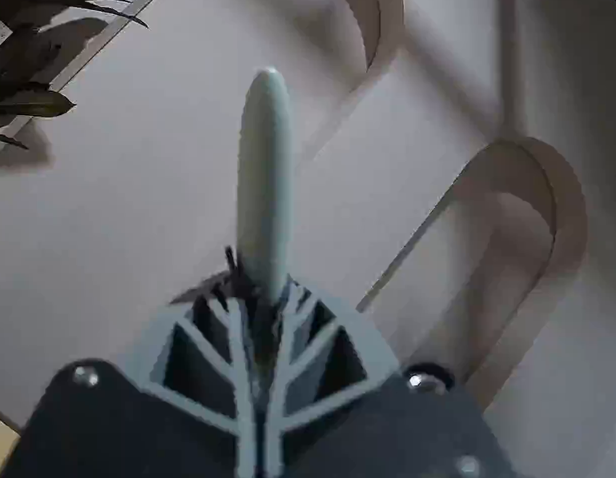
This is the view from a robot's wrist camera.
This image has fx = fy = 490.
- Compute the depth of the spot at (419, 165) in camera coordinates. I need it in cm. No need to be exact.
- About 185 centimetres.
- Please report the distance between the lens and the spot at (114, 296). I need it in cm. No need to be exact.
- About 173 centimetres.
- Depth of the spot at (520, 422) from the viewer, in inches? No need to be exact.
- About 88 inches.
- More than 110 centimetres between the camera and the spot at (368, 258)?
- Yes.
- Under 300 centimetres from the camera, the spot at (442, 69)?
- Yes.
